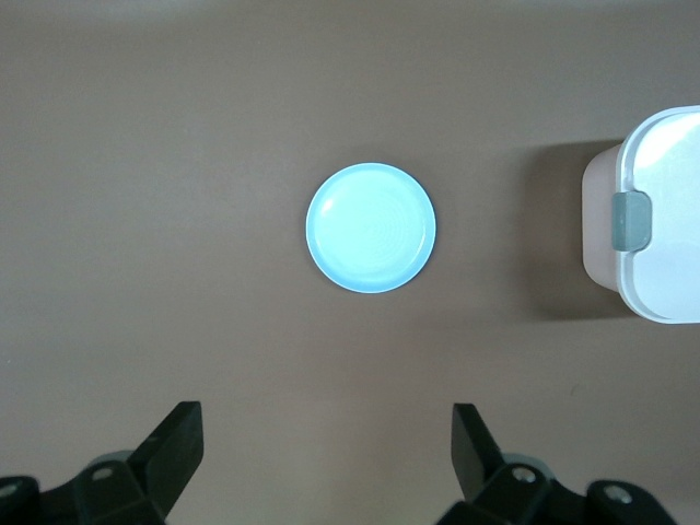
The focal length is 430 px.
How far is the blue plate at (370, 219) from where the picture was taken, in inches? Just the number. 24.3
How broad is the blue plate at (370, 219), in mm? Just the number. 184
